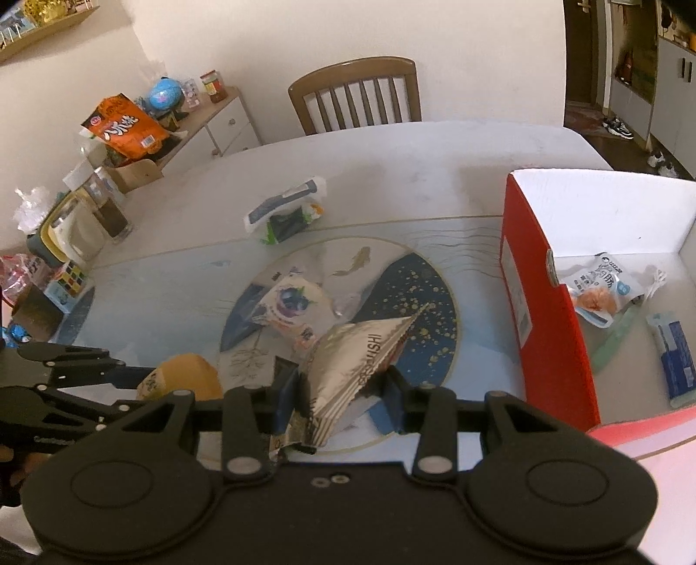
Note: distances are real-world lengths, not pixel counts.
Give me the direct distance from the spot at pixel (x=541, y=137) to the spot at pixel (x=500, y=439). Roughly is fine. About 56 cm.
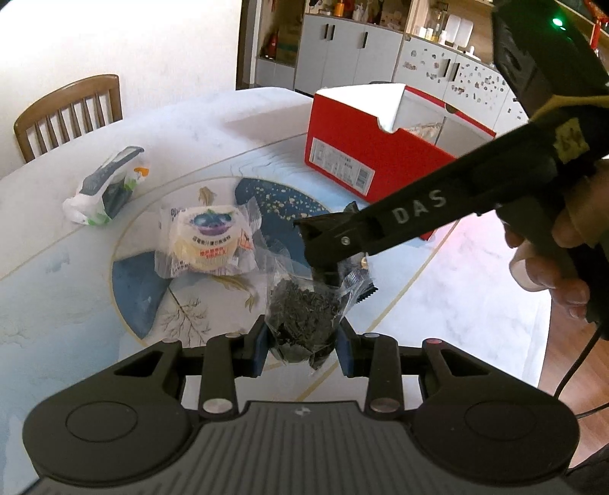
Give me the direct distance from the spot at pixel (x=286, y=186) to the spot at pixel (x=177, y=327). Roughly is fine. About 22 cm.
